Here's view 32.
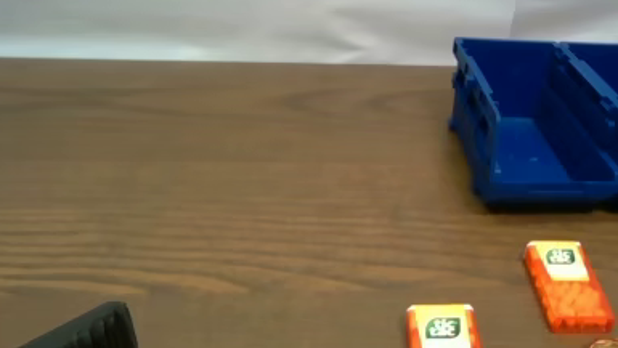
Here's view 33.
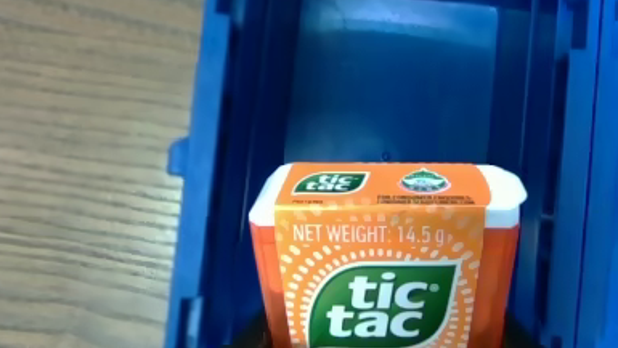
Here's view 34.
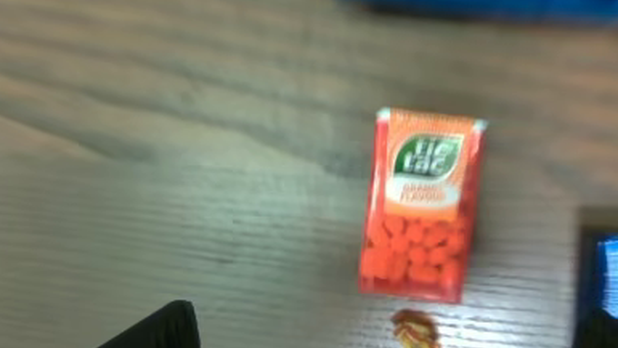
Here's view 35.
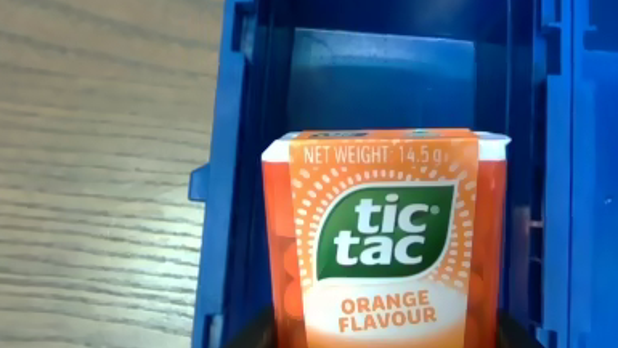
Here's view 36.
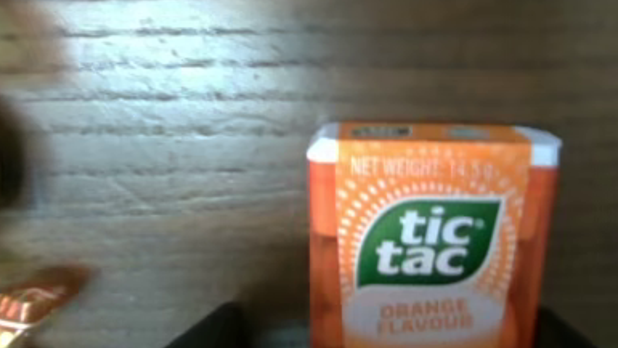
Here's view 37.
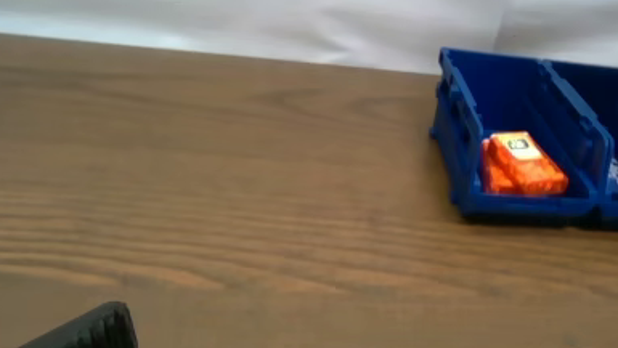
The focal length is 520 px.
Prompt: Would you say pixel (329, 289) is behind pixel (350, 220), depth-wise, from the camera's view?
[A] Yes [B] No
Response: [B]

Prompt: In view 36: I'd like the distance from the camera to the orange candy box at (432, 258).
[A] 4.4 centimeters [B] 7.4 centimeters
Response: [B]

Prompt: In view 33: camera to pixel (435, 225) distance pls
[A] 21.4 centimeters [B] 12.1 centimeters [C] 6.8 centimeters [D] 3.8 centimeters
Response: [C]

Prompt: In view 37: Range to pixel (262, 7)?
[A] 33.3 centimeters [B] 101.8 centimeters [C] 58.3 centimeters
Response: [C]

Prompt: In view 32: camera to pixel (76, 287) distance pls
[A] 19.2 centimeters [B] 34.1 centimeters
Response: [B]

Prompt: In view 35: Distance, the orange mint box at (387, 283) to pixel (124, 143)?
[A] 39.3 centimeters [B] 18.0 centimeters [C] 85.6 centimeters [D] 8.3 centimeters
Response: [B]

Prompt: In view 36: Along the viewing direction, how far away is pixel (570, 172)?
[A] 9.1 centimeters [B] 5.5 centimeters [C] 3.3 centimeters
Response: [A]

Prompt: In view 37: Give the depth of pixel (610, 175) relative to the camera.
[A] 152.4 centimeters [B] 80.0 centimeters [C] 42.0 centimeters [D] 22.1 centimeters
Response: [C]

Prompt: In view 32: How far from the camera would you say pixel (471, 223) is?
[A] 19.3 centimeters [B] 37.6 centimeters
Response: [B]

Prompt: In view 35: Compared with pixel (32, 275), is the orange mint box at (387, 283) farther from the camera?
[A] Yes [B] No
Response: [B]

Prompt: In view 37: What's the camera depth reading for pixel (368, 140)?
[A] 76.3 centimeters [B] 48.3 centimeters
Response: [B]

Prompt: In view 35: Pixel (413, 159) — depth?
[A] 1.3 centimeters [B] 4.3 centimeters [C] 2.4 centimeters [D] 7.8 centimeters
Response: [D]

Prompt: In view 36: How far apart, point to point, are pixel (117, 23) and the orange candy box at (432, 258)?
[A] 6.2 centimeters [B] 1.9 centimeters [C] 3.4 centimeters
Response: [A]

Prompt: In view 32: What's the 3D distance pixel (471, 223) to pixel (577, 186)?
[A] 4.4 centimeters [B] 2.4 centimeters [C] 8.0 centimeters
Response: [C]

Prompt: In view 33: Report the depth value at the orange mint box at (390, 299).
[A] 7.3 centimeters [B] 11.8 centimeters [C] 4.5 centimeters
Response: [A]

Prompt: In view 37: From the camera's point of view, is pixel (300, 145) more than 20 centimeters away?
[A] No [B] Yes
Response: [B]

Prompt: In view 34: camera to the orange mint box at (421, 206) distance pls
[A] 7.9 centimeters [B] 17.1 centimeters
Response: [B]

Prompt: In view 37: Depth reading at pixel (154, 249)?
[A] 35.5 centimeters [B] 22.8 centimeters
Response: [A]

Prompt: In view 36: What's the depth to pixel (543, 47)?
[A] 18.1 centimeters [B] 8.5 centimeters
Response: [B]

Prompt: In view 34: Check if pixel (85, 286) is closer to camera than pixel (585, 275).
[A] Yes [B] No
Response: [B]

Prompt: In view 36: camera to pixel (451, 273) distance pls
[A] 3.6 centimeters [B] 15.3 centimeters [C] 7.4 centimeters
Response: [C]

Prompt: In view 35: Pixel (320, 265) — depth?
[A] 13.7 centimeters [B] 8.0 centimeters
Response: [B]

